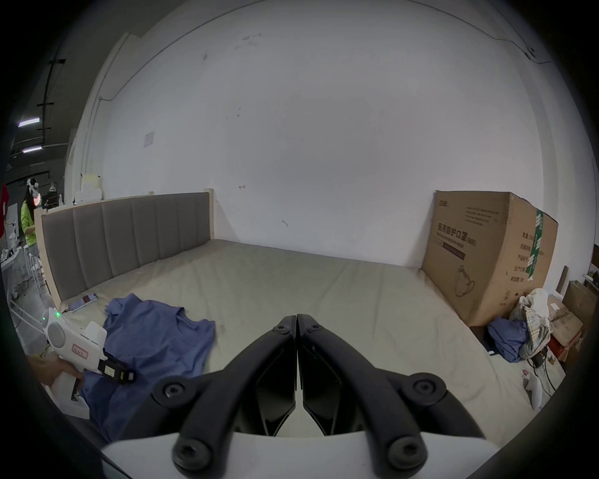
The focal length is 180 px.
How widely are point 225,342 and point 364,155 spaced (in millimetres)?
1089

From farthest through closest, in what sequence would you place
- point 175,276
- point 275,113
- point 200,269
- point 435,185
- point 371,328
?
1. point 275,113
2. point 435,185
3. point 200,269
4. point 175,276
5. point 371,328

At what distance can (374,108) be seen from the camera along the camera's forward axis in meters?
0.821

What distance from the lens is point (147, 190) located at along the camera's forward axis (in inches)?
54.74

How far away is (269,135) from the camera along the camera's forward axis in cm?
102.1

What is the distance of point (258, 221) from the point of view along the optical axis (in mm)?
1180

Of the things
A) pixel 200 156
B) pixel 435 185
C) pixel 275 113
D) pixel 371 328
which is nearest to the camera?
pixel 371 328

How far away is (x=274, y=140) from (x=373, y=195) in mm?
708

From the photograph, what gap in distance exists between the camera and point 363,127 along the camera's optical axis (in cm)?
87.4

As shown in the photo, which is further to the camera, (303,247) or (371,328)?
(303,247)

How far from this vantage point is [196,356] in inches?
12.15

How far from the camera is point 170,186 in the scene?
4.279ft

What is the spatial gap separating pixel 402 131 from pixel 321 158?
1.776 ft

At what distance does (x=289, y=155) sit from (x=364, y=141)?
47.0 centimetres

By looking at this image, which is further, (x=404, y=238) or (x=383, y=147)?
(x=404, y=238)

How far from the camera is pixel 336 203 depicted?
3.380 feet

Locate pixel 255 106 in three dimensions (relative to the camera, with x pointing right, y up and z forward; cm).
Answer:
(-31.0, 93.1, 98.8)

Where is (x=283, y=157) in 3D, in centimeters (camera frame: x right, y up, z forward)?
(-10.5, 52.3, 103.7)

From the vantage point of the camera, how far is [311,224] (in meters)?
1.097

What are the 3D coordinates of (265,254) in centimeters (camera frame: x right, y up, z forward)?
(-20.4, -8.6, 102.8)

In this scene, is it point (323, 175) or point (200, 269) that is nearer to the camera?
point (200, 269)

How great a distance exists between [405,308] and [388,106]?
1.109 m

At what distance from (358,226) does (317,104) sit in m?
0.816
